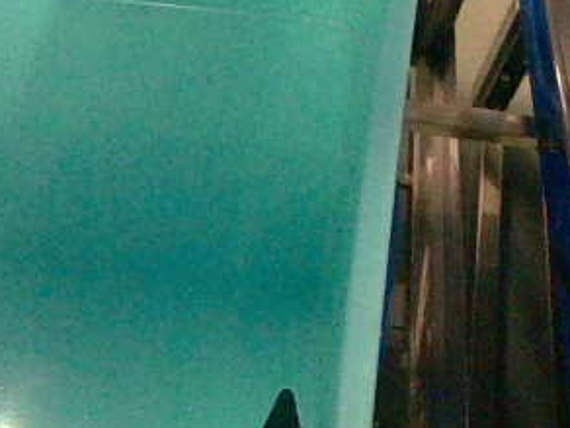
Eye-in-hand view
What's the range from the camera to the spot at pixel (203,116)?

Roughly 209 millimetres.

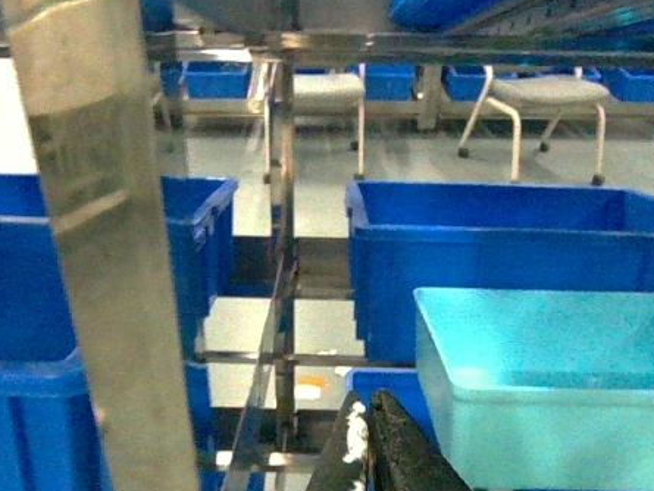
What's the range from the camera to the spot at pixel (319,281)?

Roughly 1009 millimetres.

